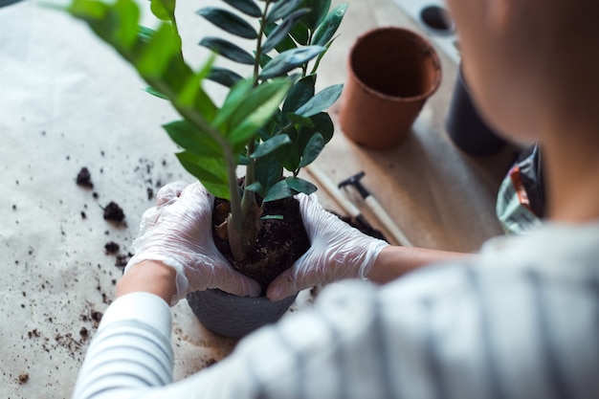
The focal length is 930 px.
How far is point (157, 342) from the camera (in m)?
0.931
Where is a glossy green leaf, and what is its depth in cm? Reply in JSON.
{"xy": [290, 60], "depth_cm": 92.1}
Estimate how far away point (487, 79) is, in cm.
75.4
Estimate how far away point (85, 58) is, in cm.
143.1
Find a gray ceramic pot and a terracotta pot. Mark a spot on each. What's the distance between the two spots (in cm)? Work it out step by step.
Gray ceramic pot: at (235, 311), depth ≈ 112.5 cm
Terracotta pot: at (387, 85), depth ≈ 145.9 cm
Gap in the image plane ≈ 38.0 cm
Depth gap = 145.9 - 112.5 = 33.4 cm
Total distance = √(gap in the image plane² + depth gap²) = √(38.0² + 33.4²) = 50.6 cm
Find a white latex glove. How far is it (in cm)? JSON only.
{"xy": [188, 242], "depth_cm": 106.8}
